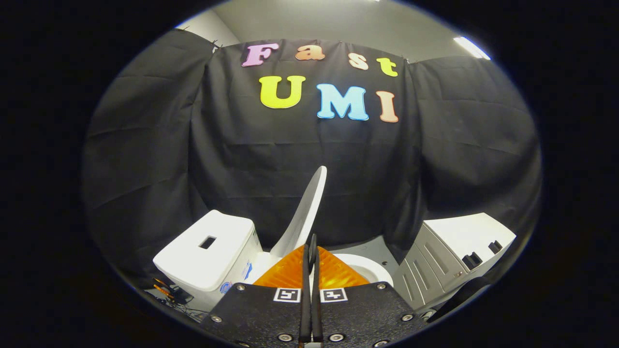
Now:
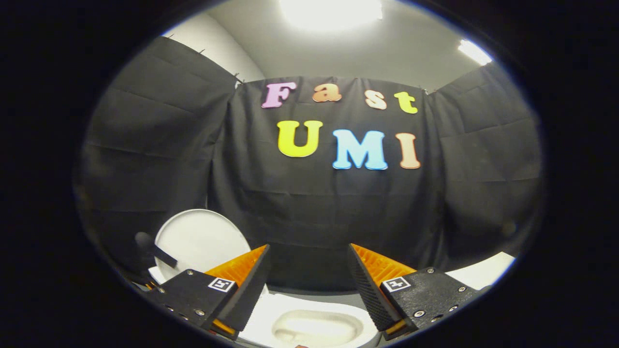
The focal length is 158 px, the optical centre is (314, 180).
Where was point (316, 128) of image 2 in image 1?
[300, 82]
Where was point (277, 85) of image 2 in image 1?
[259, 46]
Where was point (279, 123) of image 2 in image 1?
[261, 79]
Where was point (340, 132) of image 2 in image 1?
[323, 86]
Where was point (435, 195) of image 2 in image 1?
[412, 149]
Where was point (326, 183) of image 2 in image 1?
[311, 132]
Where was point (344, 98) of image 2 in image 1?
[327, 58]
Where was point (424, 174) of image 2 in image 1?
[402, 129]
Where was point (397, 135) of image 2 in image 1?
[378, 92]
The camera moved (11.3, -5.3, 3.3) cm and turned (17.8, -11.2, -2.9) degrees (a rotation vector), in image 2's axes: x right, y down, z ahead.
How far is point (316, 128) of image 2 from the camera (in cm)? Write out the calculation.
In image 1: (300, 82)
Lens distortion: too large to triangulate
Depth by eye ≈ 112.5 cm
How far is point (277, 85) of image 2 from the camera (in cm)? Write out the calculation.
In image 1: (259, 46)
Lens distortion: too large to triangulate
Depth by eye ≈ 125.4 cm
